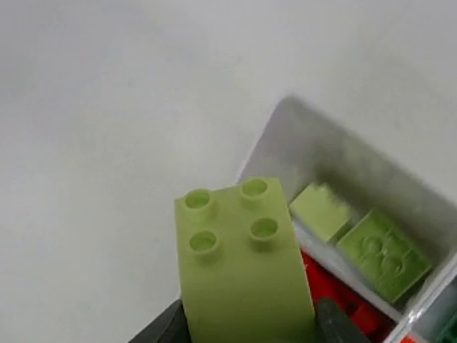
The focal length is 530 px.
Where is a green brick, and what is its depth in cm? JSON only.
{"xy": [377, 247], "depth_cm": 30.1}
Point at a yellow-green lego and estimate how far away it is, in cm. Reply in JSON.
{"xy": [243, 283], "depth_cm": 12.9}
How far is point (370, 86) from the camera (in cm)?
34.2
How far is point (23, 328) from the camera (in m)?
0.382
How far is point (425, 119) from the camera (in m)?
0.332
